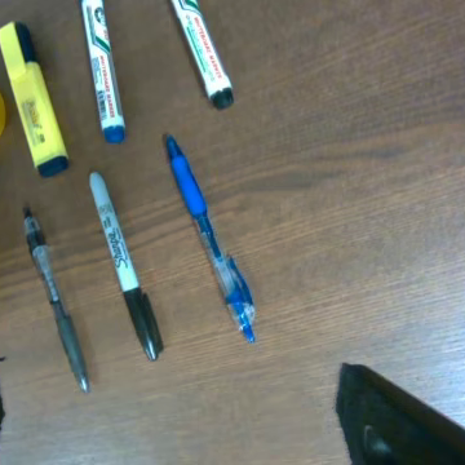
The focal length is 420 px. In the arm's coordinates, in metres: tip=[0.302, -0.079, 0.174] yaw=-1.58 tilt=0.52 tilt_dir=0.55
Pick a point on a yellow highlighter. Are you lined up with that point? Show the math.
Yellow highlighter: pixel (49, 154)
Spot straight below the gripper: (257, 287)
Offset right in the image ≈ -0.147 m
Offset up in the image ≈ 0.091 m
Image right, in the arm's axes = (cos(yaw), sin(yaw)) = (cos(-1.58), sin(-1.58)) = (-0.009, -1.000)
Image up, in the arm's axes = (-sin(yaw), cos(yaw)) = (1.000, -0.009)
Move = offset right × image right + offset up × image up = -0.147 × (-0.009, -1.000) + 0.091 × (1.000, -0.009) = (0.092, 0.146) m
Goal = tip + move = (0.302, -0.079) + (0.092, 0.146) = (0.394, 0.067) m
Distance to move = √(0.092² + 0.146²) = 0.173 m
Lined up (within 0.02 m)? 0.173 ≥ 0.02, so no
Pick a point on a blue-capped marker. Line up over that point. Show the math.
Blue-capped marker: pixel (235, 291)
Spot straight below the gripper: (257, 287)
Offset right in the image ≈ -0.013 m
Offset up in the image ≈ -0.002 m
Image right, in the arm's axes = (cos(yaw), sin(yaw)) = (cos(-1.58), sin(-1.58)) = (-0.009, -1.000)
Image up, in the arm's axes = (-sin(yaw), cos(yaw)) = (1.000, -0.009)
Move = offset right × image right + offset up × image up = -0.013 × (-0.009, -1.000) + (-0.002) × (1.000, -0.009) = (-0.002, 0.013) m
Goal = tip + move = (0.302, -0.079) + (-0.002, 0.013) = (0.300, -0.066) m
Distance to move = √((-0.002)² + 0.013²) = 0.013 m
Lined up already (within 0.02 m)? 0.013 < 0.02, so yes
